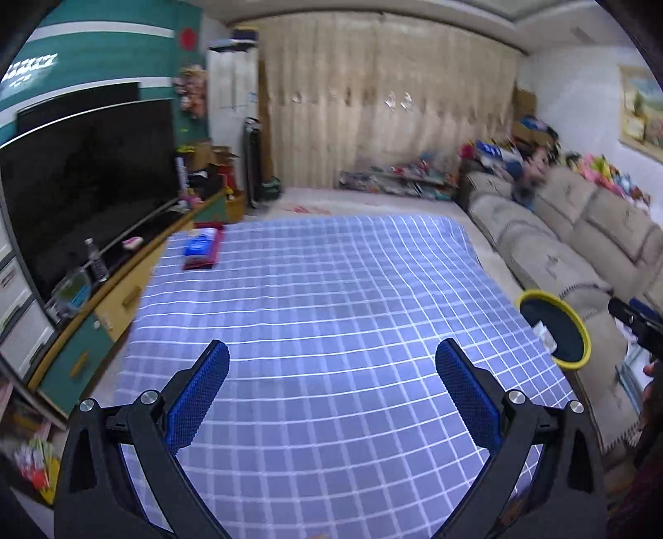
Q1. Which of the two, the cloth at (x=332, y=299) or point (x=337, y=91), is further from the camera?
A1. point (x=337, y=91)

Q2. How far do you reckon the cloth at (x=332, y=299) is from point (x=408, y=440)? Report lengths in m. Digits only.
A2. 0.21

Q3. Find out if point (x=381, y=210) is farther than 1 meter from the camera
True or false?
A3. true

